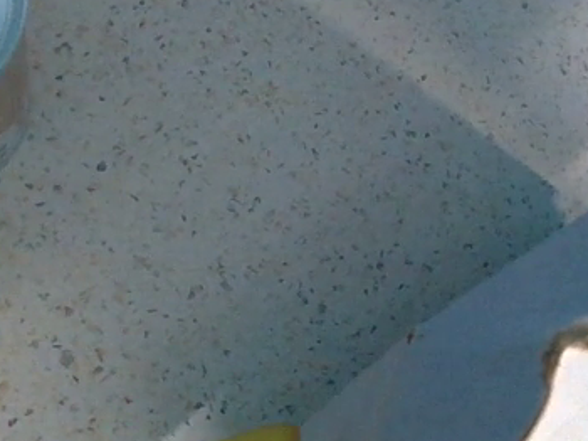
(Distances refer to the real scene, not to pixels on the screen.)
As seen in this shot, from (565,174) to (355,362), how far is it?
13.7 centimetres

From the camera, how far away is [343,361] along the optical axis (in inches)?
9.20

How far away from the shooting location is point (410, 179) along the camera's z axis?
26.2 centimetres

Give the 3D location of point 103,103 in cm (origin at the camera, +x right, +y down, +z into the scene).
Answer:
(-6.5, -4.0, 23.0)

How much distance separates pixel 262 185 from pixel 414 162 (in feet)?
0.216

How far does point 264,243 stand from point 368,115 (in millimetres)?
71

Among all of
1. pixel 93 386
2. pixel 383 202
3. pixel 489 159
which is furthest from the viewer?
pixel 489 159

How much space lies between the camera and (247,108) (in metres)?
0.247

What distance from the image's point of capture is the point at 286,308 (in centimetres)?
23.2

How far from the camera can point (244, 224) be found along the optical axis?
9.25 inches

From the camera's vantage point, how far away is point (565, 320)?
0.067m

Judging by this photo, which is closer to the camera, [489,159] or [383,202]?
[383,202]

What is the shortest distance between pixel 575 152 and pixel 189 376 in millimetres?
202

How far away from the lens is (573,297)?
0.236 ft

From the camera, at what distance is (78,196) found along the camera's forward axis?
219 millimetres

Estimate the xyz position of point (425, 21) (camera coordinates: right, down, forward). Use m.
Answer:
(0.059, -0.088, 0.286)

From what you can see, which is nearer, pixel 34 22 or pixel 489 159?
pixel 34 22

